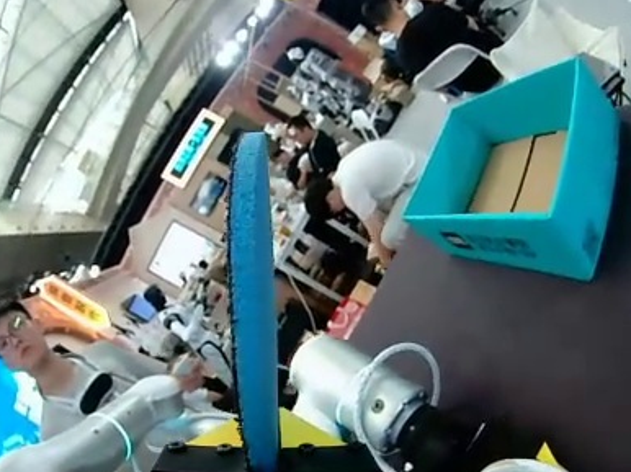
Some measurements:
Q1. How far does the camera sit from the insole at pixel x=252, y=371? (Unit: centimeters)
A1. Its depth is about 8 cm.

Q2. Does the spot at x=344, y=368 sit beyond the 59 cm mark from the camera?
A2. nope

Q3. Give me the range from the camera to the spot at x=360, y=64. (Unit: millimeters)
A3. Close to 5353 mm.

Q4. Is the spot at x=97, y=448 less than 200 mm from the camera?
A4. nope

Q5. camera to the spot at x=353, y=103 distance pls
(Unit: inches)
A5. Roughly 173 in.

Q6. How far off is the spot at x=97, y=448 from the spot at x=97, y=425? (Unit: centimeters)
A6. Roughly 5 cm in a straight line.

